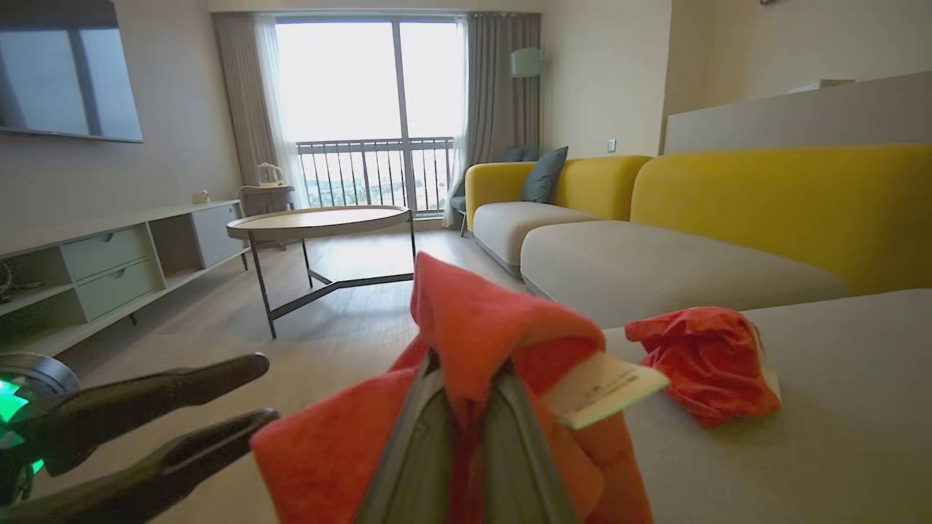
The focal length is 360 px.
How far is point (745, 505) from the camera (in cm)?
27.9
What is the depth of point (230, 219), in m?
2.287
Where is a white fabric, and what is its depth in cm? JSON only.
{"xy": [629, 271], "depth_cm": 98.6}
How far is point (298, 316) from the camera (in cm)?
171.5
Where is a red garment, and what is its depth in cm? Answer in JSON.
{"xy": [697, 340], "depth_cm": 37.4}
